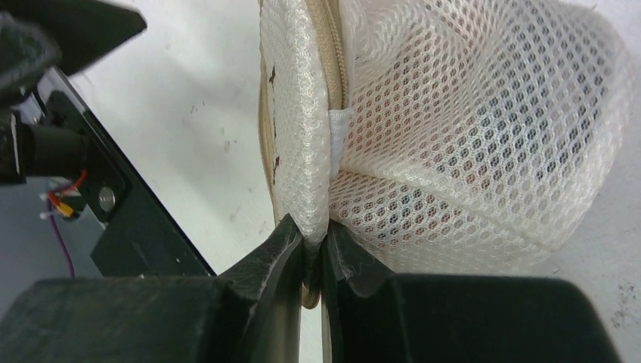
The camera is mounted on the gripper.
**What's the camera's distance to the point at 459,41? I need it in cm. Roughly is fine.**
17 cm

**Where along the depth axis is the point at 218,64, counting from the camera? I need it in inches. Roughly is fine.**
13 in

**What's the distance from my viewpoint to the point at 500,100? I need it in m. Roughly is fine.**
0.15 m

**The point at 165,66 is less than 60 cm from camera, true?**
Yes

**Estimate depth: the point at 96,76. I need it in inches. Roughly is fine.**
17 in

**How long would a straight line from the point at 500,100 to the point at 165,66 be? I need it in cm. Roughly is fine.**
35 cm

